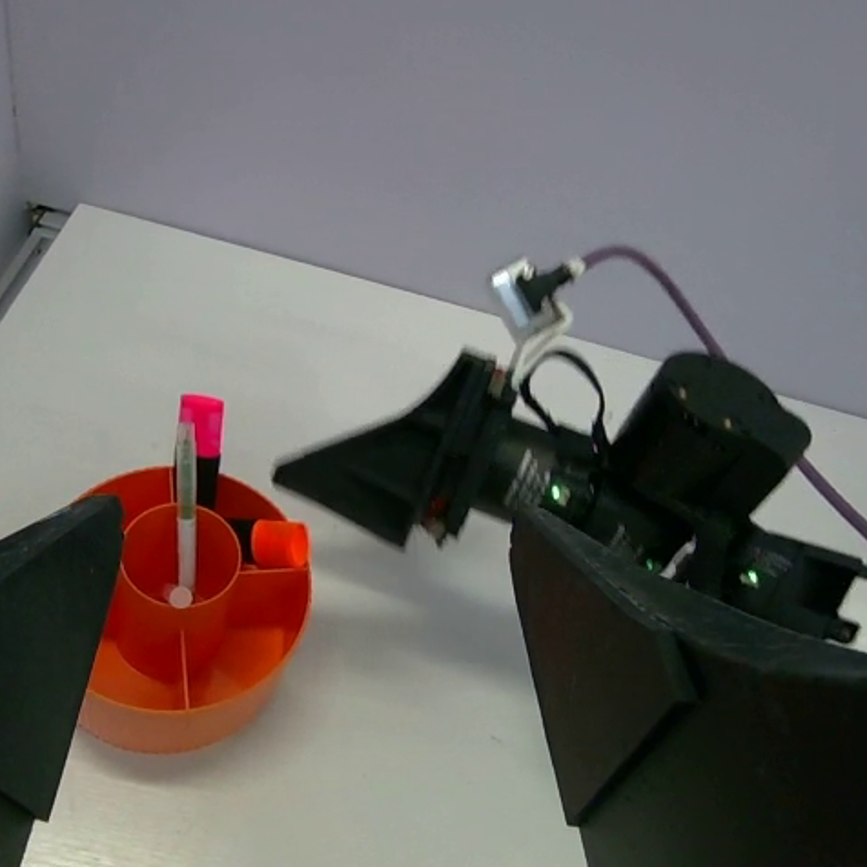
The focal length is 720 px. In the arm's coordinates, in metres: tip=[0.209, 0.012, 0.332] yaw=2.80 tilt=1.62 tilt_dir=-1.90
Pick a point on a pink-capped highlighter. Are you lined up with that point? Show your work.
Pink-capped highlighter: at (201, 410)
Going straight down, the gripper lands at: (176, 862)
Error right in the picture ≈ -0.030 m (as if seen from straight overhead; perspective puts the point's pixel right of the landing spot)
Error up in the picture ≈ 0.188 m
Picture right, in the arm's axes = (cos(yaw), sin(yaw)) = (cos(2.80), sin(2.80)) = (-0.942, 0.335)
Picture up, in the arm's axes = (-sin(yaw), cos(yaw)) = (-0.335, -0.942)
Move = error right × picture right + error up × picture up = -0.030 × (-0.942, 0.335) + 0.188 × (-0.335, -0.942) = (-0.035, -0.187) m
New position = tip + move = (0.209, 0.012) + (-0.035, -0.187) = (0.174, -0.175) m
Distance to move = √((-0.035)² + (-0.187)²) = 0.190 m
Lined up (within 0.02 m)? 0.190 ≥ 0.02, so no
